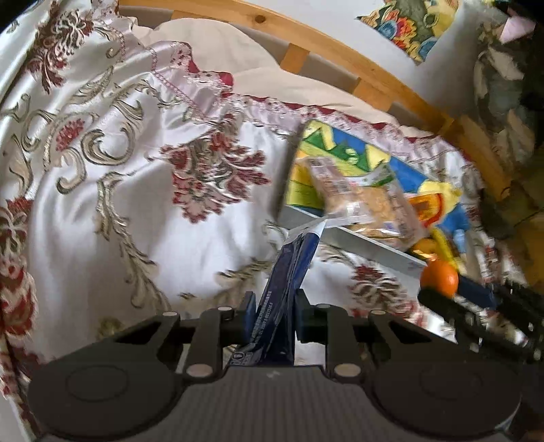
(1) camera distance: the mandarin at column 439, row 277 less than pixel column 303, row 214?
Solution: Yes.
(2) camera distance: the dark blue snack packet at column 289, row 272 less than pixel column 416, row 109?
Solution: Yes.
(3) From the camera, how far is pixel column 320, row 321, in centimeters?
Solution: 9.9 centimeters.
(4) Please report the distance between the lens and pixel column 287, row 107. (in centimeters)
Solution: 43.0 centimeters.
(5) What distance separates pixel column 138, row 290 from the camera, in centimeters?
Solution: 16.3 centimeters.
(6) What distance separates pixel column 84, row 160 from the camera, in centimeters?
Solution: 15.3 centimeters.
